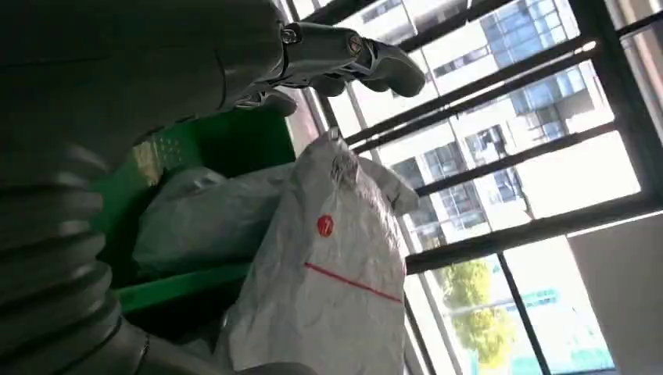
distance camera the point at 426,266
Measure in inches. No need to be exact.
~53 in

